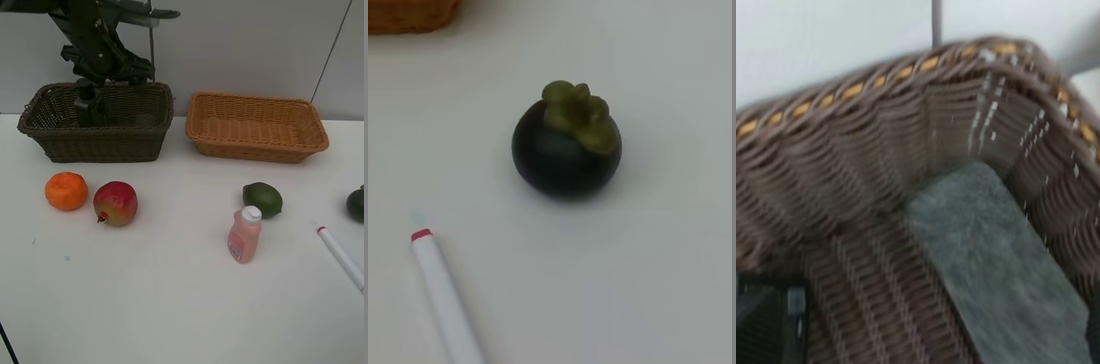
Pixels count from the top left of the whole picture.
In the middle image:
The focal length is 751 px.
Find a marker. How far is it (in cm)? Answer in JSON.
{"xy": [453, 311], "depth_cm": 38.2}
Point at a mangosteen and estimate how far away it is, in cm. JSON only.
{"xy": [567, 141], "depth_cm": 40.3}
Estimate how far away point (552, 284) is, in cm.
40.3
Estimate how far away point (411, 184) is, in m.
0.45
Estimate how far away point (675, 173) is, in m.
0.45
